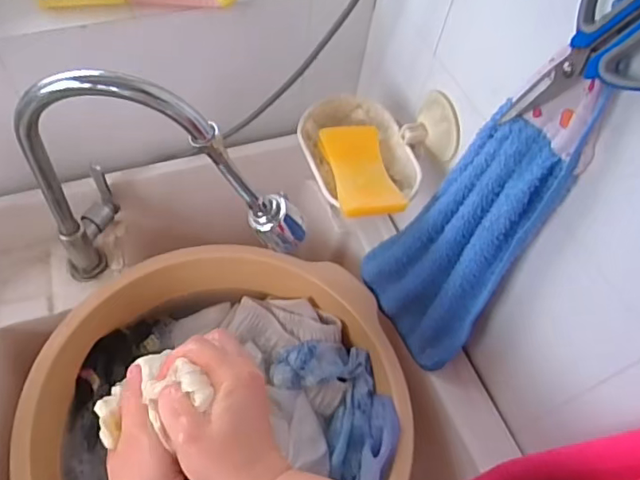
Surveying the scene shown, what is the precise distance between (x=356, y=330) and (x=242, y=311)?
143 mm

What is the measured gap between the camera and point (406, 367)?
60.1cm

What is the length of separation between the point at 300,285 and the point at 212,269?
10.9 cm

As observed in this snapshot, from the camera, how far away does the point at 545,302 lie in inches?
17.42

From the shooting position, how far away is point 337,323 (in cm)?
62.4

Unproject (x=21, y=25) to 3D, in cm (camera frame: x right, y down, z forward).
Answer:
(-27.4, -19.6, 47.0)

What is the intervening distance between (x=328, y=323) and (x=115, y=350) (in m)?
0.248

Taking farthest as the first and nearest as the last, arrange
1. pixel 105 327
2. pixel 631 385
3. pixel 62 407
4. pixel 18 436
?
pixel 105 327 > pixel 62 407 > pixel 18 436 > pixel 631 385

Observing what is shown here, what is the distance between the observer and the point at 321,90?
0.648 metres

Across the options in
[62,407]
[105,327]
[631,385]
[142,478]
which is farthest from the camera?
[105,327]

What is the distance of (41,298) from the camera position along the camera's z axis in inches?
23.20

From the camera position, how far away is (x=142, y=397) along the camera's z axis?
371 mm

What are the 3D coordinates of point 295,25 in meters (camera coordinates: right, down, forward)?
(-0.027, -0.225, 0.556)

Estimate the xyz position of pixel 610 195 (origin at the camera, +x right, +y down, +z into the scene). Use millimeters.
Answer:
(186, -29, 359)

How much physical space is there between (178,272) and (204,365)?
11.50 inches

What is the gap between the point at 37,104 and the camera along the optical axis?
15.45 inches

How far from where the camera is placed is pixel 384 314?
61.6cm

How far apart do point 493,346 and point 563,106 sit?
27.0 cm

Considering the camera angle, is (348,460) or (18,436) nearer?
(18,436)

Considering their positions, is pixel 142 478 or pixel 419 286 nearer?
pixel 142 478

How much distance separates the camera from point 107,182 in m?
0.599

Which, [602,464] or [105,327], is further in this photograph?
[105,327]

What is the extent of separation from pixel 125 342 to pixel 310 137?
1.050 ft
